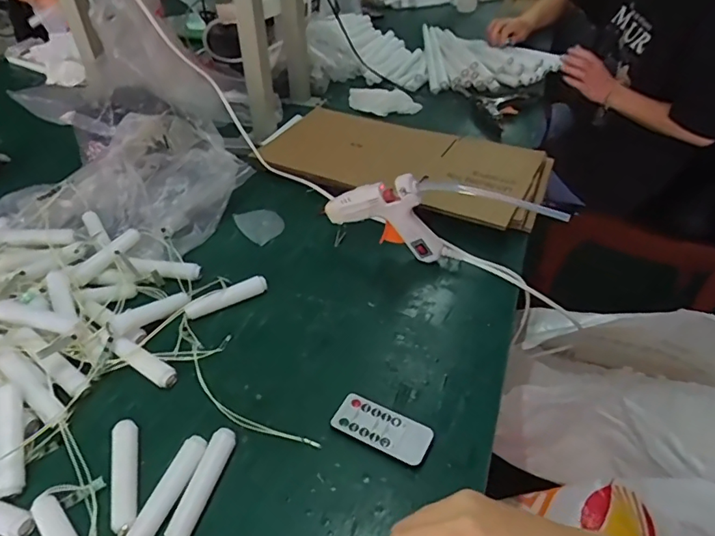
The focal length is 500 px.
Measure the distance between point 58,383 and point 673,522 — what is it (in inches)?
25.56

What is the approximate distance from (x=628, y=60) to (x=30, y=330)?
1.390 m

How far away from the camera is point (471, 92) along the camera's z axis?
103.3 centimetres

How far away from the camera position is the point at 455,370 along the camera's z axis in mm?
481

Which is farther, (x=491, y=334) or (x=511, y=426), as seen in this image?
(x=511, y=426)

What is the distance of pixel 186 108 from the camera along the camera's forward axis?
32.51 inches

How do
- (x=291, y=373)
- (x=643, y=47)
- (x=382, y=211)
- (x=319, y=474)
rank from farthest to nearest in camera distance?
(x=643, y=47), (x=382, y=211), (x=291, y=373), (x=319, y=474)

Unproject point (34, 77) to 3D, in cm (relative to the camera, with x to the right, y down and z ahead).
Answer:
(-73.7, -43.5, 114.2)

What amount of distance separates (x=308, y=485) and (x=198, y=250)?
347 mm

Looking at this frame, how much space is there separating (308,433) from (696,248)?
1359 mm

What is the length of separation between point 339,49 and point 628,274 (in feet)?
3.463

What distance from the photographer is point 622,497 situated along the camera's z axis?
0.604m

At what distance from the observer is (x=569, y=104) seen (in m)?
1.342

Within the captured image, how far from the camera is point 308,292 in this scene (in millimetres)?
570

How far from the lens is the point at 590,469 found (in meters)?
0.722

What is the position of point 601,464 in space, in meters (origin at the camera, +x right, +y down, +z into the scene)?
(0.346, 0.278, 0.710)

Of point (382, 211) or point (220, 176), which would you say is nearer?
point (382, 211)

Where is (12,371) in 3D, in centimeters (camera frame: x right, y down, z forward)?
(-30.6, 9.1, 44.4)

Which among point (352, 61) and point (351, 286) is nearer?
point (351, 286)

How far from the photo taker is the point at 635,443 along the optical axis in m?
0.650

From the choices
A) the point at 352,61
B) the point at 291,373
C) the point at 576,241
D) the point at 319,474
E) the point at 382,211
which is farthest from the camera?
the point at 576,241

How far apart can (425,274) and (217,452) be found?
0.308 m

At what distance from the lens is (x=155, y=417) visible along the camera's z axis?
446 mm
